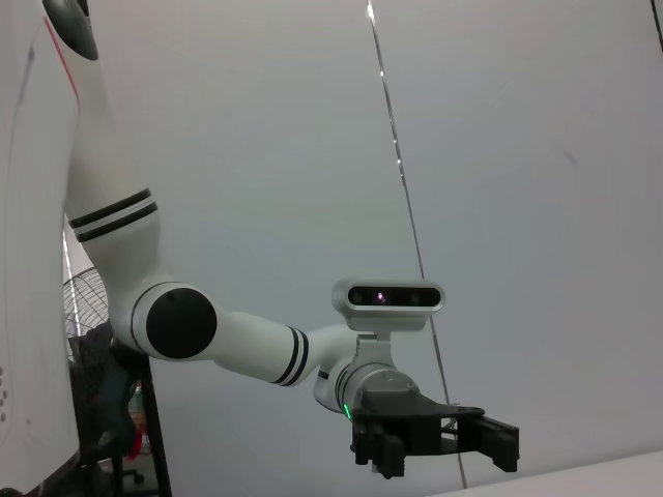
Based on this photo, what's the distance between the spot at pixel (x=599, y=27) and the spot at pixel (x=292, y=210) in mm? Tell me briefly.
Straight line: 490 mm.

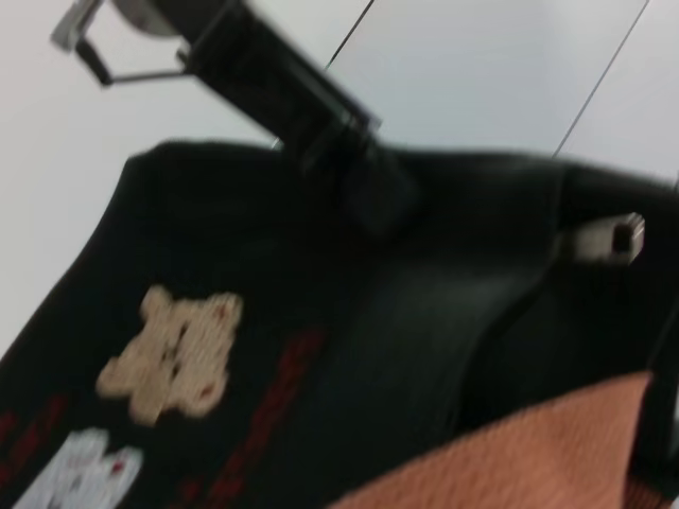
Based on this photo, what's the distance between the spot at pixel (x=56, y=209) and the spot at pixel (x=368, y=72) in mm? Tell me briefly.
Straight line: 395 mm.

